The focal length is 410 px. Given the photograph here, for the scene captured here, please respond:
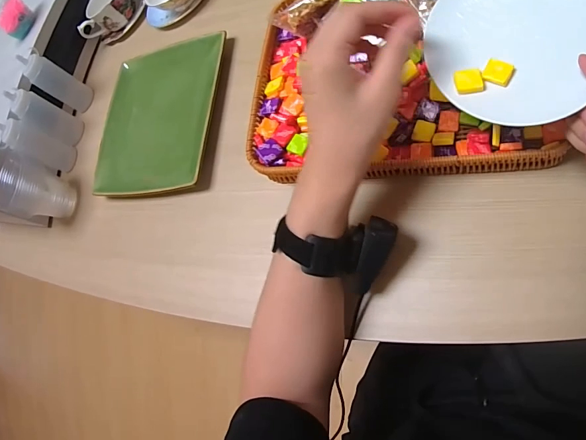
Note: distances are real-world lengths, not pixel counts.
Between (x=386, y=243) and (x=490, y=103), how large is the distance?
0.152 meters

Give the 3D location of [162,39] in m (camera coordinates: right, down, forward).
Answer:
(-0.250, -0.301, 0.650)

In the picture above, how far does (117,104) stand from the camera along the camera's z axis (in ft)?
1.989

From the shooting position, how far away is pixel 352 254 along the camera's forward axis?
13.92 inches

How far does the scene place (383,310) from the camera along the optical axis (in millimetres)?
403

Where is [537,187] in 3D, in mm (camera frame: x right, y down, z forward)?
(235, -29, 344)

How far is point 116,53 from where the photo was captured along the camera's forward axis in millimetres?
703

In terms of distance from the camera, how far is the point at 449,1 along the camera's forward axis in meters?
0.316

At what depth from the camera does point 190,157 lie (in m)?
0.508

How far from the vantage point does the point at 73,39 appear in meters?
0.665

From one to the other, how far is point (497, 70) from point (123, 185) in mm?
506

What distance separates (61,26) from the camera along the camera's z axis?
0.646 meters

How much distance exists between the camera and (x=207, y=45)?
21.59 inches

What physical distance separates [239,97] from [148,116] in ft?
0.477

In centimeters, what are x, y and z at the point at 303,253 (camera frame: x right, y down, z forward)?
(0.9, 2.8, 34.0)
